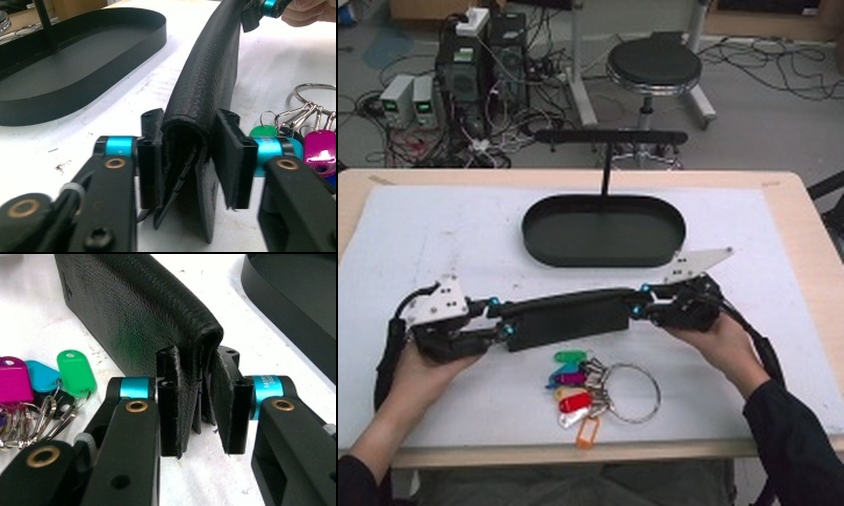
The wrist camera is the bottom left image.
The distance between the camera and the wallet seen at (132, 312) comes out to 140 millimetres.
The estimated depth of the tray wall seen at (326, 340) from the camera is 176 millimetres.
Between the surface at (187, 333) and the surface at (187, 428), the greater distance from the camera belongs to the surface at (187, 428).
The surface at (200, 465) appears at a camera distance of 152 millimetres.
